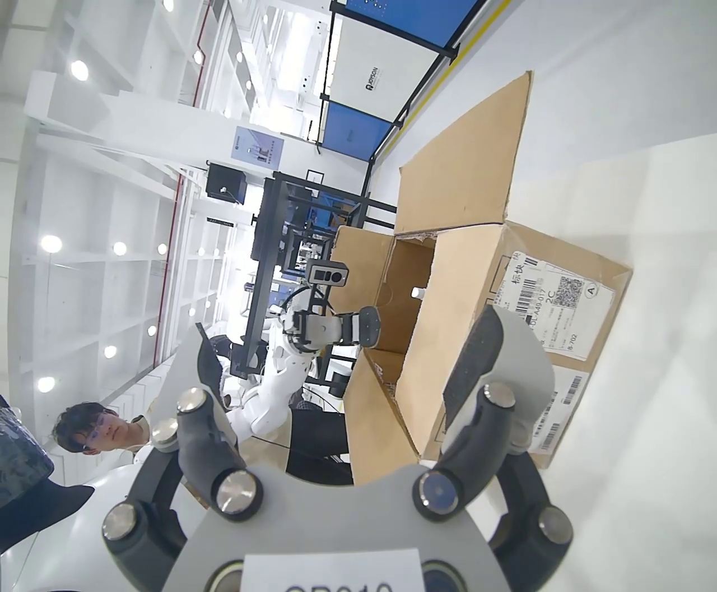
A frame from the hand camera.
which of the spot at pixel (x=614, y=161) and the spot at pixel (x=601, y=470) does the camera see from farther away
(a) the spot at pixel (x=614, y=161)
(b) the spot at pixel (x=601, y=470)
a
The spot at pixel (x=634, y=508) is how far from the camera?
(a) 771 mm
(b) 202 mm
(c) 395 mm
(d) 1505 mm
b
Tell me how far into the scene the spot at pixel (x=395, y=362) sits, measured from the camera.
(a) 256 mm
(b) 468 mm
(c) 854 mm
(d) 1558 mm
b
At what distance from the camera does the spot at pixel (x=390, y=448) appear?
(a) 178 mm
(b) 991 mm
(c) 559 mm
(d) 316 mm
d
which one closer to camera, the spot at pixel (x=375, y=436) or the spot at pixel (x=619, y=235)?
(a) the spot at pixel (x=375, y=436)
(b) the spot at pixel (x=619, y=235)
b
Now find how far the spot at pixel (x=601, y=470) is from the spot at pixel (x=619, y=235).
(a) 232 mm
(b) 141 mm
a
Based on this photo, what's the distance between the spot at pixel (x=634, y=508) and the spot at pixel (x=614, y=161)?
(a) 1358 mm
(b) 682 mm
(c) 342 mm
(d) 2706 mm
c
